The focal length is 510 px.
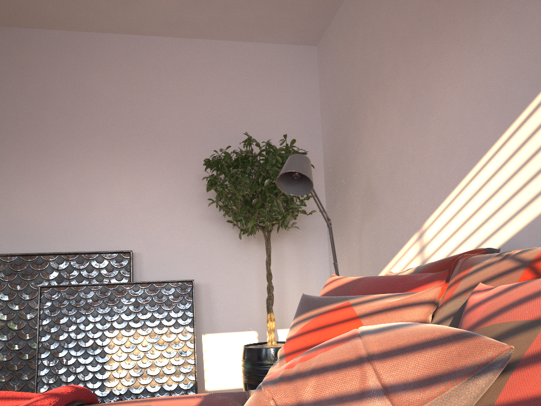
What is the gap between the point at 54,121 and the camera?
3.76 m

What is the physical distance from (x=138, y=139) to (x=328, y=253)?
1702mm

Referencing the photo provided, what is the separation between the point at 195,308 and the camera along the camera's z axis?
371 cm

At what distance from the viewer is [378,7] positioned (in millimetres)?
3055

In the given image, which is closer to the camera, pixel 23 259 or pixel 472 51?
pixel 472 51

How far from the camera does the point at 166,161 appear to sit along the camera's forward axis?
387 centimetres

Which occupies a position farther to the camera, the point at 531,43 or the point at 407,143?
the point at 407,143

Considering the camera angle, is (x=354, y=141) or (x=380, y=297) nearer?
(x=380, y=297)

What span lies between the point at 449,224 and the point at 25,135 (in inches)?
118

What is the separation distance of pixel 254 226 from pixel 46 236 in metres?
1.49

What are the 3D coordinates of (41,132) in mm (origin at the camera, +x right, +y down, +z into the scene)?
(-1657, -509, 3725)

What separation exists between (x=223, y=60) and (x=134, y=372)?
2.45m

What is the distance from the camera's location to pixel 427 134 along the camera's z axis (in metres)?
2.48

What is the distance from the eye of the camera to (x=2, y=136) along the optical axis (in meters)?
3.67

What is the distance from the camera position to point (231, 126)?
4019mm

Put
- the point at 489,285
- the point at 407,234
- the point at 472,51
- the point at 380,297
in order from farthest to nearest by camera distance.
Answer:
the point at 407,234, the point at 472,51, the point at 380,297, the point at 489,285

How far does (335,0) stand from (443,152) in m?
1.80

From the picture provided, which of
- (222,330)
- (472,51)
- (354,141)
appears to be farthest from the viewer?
(222,330)

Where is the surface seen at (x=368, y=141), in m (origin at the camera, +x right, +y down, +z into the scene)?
(0.62, -0.39, 3.19)

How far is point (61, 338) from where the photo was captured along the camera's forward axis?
331 cm

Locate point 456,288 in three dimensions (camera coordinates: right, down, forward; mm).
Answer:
(582, 268, 1560)

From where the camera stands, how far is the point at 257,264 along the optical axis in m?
3.86

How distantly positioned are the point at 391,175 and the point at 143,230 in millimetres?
1879
